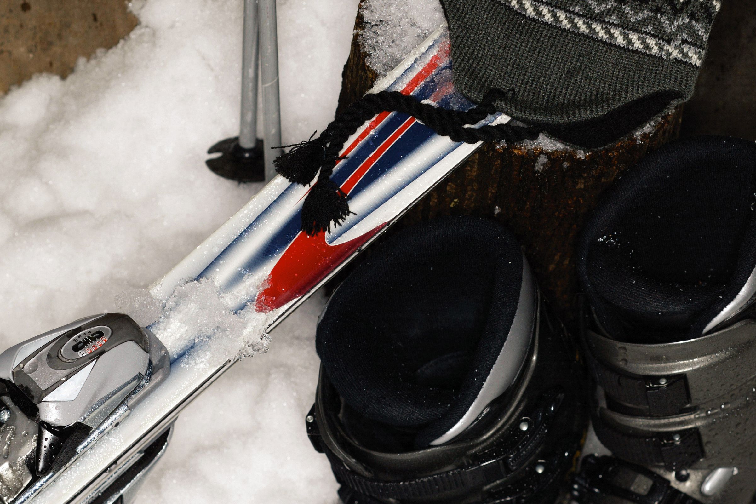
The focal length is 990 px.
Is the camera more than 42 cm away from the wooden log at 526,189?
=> yes
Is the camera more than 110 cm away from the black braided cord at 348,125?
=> no
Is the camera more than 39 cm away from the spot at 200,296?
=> yes
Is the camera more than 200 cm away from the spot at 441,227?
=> no
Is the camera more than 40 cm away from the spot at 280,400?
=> yes
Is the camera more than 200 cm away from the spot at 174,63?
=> no
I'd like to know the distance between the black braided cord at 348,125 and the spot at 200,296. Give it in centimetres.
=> about 18.5 cm
